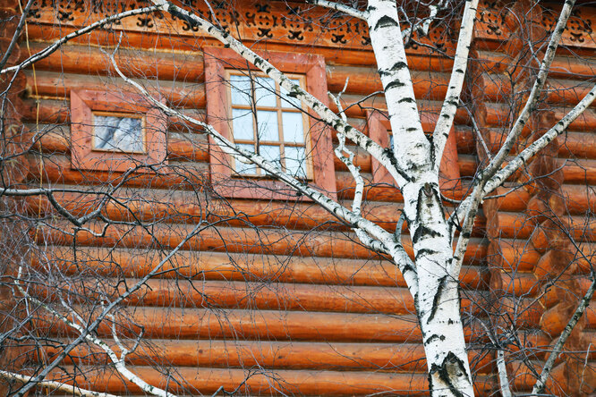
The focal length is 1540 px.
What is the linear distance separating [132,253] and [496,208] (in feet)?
16.0

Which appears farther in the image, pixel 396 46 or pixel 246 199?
pixel 246 199

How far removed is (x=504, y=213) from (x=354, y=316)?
233cm

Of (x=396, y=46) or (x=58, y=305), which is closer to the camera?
(x=396, y=46)

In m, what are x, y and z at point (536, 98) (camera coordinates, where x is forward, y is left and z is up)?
(8.20, -1.27, 0.53)

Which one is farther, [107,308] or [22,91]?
[22,91]

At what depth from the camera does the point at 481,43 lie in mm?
16031

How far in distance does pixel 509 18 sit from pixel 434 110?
1490 millimetres

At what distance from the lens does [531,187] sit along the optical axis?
596 inches

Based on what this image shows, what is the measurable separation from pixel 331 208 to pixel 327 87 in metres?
6.96

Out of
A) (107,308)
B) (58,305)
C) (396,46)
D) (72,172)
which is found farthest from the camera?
(72,172)

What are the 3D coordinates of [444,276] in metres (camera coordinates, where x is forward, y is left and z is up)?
(7.75, -0.73, -0.39)

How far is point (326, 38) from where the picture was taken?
1585 centimetres

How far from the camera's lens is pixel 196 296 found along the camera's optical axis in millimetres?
12914

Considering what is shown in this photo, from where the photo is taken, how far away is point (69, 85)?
46.4 feet

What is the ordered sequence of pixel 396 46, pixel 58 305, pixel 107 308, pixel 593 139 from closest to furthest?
pixel 107 308 → pixel 396 46 → pixel 58 305 → pixel 593 139

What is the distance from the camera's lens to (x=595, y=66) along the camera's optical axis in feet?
52.5

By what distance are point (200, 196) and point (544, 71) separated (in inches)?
200

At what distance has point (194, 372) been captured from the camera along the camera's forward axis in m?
12.5

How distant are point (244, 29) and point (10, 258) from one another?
6.54 m

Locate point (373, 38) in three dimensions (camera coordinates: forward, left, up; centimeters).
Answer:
(933, -46, 97)

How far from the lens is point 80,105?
1395 centimetres

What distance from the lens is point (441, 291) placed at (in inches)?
304
